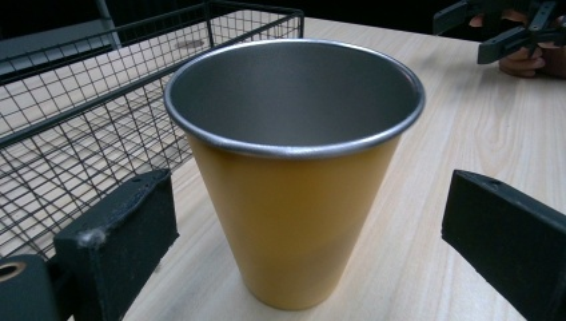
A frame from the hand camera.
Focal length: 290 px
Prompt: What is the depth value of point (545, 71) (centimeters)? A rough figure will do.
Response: 36cm

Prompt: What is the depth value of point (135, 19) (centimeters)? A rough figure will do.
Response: 214cm

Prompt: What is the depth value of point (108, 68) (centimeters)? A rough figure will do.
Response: 41cm

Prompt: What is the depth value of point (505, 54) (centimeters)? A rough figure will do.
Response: 29cm

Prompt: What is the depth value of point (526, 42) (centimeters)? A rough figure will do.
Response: 28cm

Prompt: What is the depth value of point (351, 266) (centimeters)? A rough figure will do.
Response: 17cm

